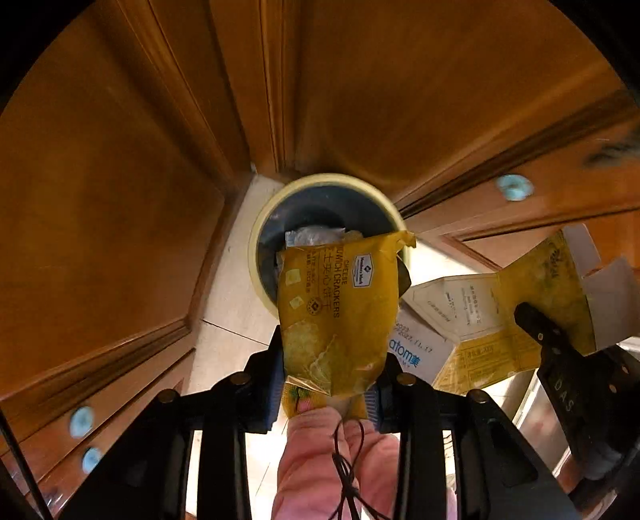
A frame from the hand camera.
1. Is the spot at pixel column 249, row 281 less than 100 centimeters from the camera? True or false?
true
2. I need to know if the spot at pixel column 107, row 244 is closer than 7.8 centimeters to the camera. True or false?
false
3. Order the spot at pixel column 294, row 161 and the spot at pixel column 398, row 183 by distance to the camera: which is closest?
the spot at pixel column 398, row 183
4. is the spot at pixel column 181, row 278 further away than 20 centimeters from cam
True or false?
true
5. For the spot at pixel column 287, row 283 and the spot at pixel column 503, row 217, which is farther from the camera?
the spot at pixel column 503, row 217
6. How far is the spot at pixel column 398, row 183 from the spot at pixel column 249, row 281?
37.9 centimeters
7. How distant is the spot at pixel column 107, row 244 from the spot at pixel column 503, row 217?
45.5 centimeters
